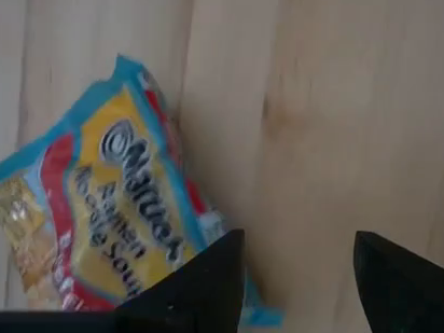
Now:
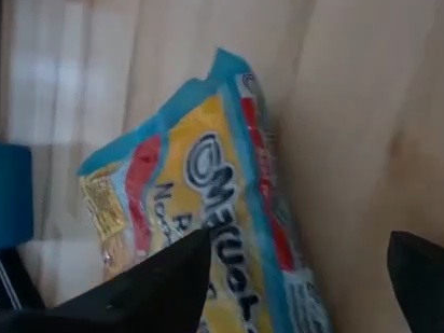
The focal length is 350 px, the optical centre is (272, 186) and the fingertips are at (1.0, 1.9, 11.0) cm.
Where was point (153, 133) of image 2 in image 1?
[62, 133]
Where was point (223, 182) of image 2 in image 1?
[139, 153]
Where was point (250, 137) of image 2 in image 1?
[156, 116]
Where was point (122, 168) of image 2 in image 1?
[34, 169]
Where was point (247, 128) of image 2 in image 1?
[153, 110]
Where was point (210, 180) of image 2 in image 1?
[126, 155]
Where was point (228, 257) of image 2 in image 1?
[150, 213]
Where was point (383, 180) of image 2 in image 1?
[264, 140]
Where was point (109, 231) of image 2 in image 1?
[24, 234]
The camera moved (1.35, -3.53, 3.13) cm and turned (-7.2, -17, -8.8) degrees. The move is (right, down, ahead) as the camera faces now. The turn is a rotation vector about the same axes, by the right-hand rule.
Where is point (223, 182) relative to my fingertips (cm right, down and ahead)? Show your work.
In image 1: (139, 153)
Lens distortion: small
Without the rotation = (139, 153) rotated by (7.2, 17, 8.8) degrees = (256, 100)
Shift in y = 100 - 182 = -82 px
Pixels from centre = 100 - 186 = -86 px
Depth = (focal length * move down - pixels from centre * move ahead) / shift = (350 * (-3.53) - (-86) * 3.13) / (-82) = (-1235.5 - (-269.18)) / (-82) = -966.32 / (-82) = 11.8 cm
Right of the camera = (x - centre x) * depth / focal length = (223 - 272) * 11.8 / 350 = -1.7 cm
Down from the camera = (y - centre y) * depth / focal length = (182 - 186) * 11.8 / 350 = -0.1 cm
Offset = (right, down, depth) - fingertips = (-1.7, -0.1, 11.8) - (1.0, 1.9, 11.0) = (-2.7, -2.0, 0.8) cm
Would closing now pinch that exact spot? maybe
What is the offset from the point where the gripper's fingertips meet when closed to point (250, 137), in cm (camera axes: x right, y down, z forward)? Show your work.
In image 1: (156, 116)
Lens distortion: small
Without the rotation = (156, 116) rotated by (7.2, 17, 8.8) degrees = (277, 64)
Shift in y = 64 - 137 = -73 px
Pixels from centre = 64 - 186 = -122 px
Depth = (focal length * move down - pixels from centre * move ahead) / shift = (350 * (-3.53) - (-122) * 3.13) / (-73) = (-1235.5 - (-381.86)) / (-73) = -853.64 / (-73) = 11.7 cm
Right of the camera = (x - centre x) * depth / focal length = (250 - 272) * 11.7 / 350 = -0.7 cm
Down from the camera = (y - centre y) * depth / focal length = (137 - 186) * 11.7 / 350 = -1.6 cm
Offset = (right, down, depth) - fingertips = (-0.7, -1.6, 11.7) - (1.0, 1.9, 11.0) = (-1.7, -3.5, 0.7) cm
Would closing now pinch that exact spot? no
